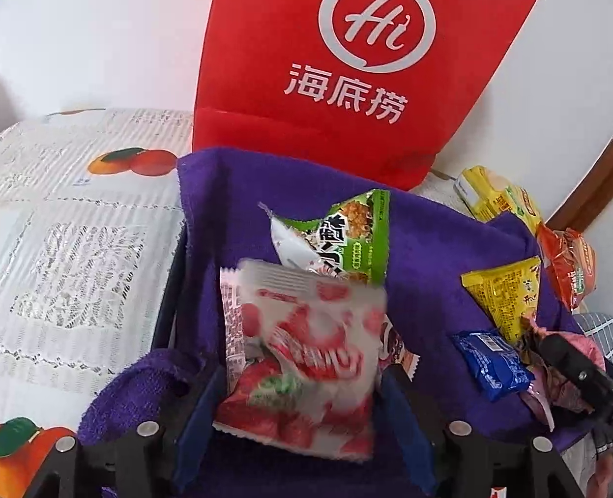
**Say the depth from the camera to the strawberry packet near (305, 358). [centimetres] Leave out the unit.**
10.6

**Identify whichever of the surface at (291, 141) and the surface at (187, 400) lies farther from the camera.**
surface at (291, 141)

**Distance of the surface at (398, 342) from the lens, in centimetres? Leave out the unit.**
14.9

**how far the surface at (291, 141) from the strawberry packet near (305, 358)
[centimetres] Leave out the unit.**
18.8

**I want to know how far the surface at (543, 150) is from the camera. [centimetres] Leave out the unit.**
38.0

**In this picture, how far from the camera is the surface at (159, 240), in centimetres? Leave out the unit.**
17.5

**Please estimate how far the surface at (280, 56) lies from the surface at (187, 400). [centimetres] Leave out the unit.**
21.4

